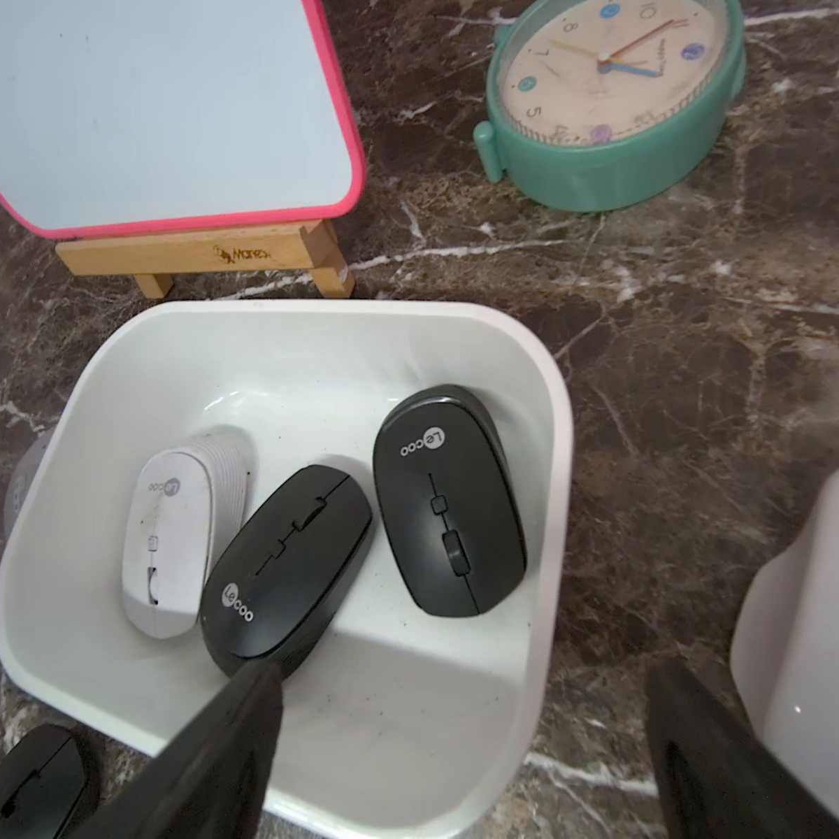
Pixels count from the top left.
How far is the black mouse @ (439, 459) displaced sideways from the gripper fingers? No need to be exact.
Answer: 8 millimeters to the left
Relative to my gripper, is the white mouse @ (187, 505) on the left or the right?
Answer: left
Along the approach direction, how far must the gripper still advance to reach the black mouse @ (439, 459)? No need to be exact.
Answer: 110 millimeters
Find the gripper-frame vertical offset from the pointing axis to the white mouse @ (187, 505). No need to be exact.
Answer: 53 millimeters down
